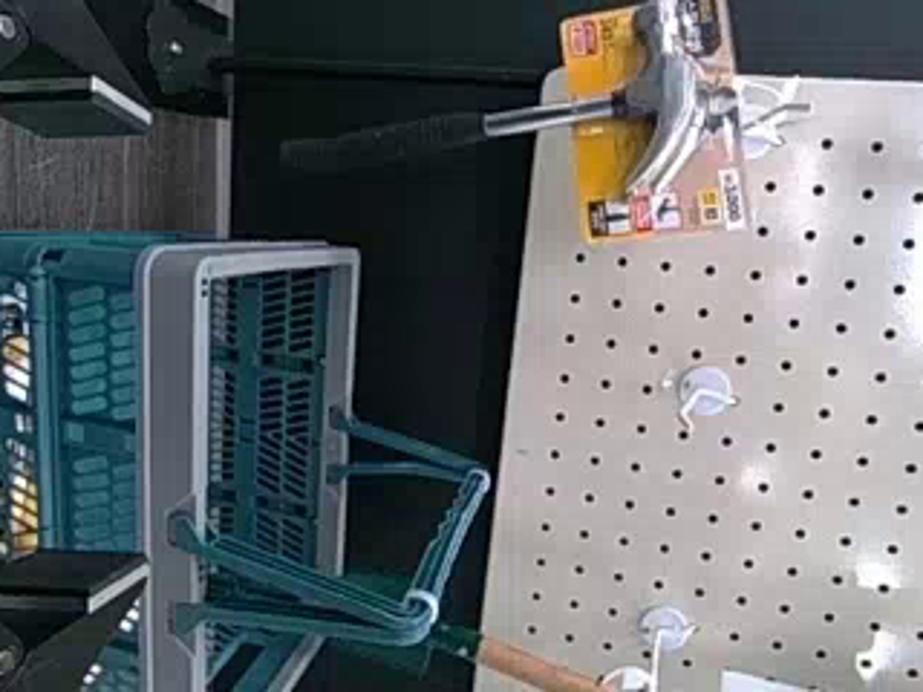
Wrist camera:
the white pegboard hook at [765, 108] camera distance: 37.6 centimetres
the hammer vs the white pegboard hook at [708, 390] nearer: the hammer
